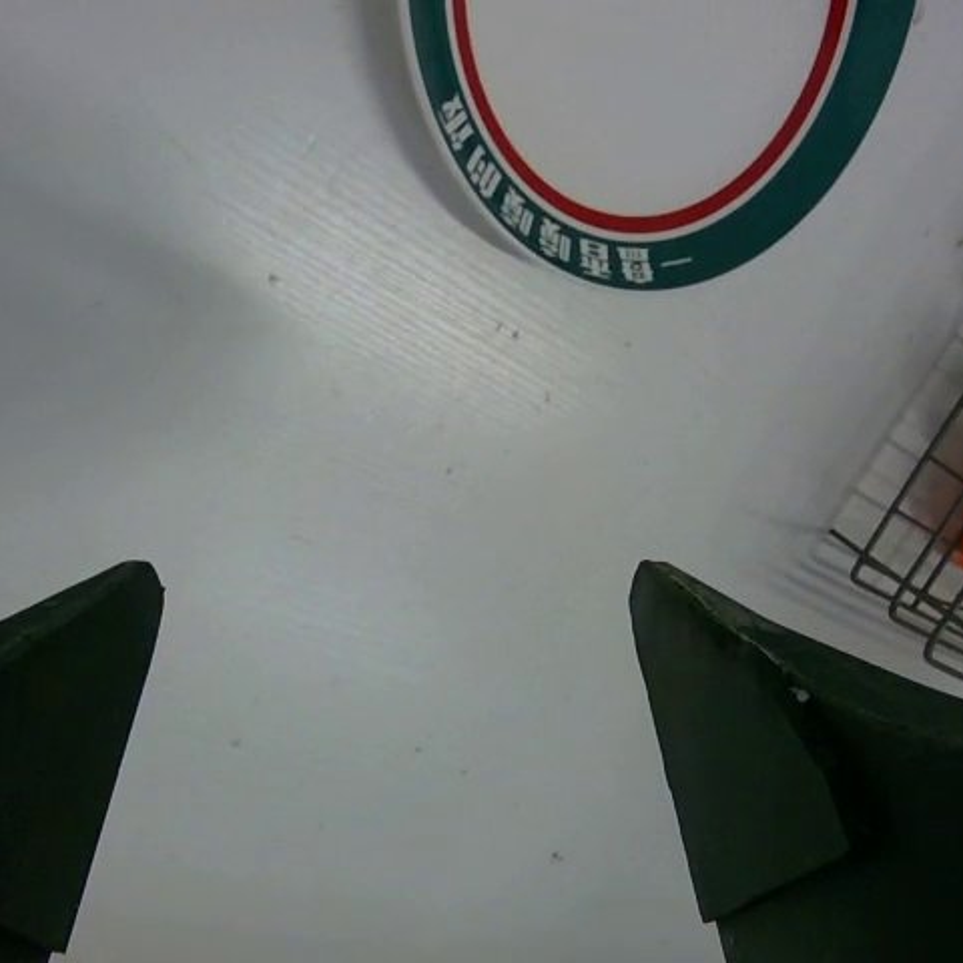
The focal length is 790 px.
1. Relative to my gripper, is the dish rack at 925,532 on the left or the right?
Right.
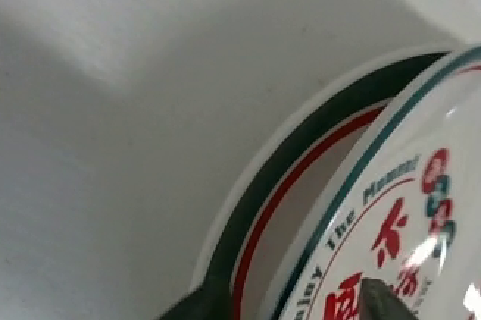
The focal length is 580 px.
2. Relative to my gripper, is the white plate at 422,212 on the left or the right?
Right.
